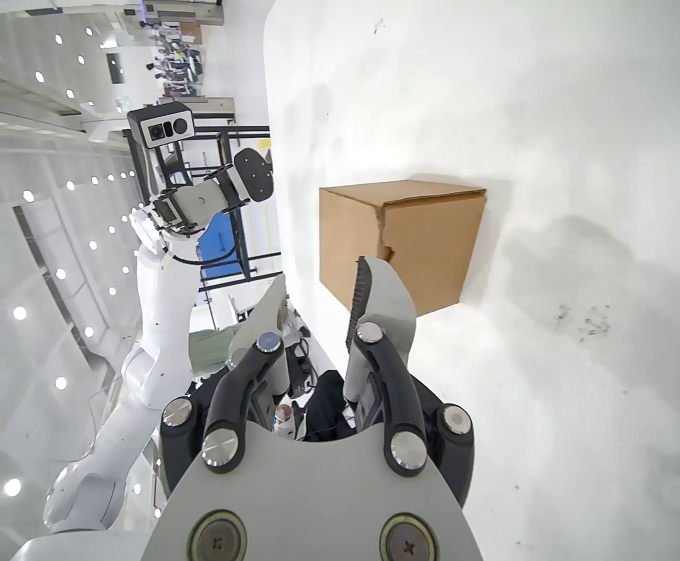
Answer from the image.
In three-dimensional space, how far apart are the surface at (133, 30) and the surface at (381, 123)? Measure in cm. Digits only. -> 606.0
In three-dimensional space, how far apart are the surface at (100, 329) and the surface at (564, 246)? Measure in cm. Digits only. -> 604.3
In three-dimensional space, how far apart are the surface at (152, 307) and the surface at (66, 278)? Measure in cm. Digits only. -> 536.5
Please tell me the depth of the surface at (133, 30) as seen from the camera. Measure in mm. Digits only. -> 3766
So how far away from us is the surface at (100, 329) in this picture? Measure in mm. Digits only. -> 4556
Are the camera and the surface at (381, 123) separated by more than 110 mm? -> Yes.
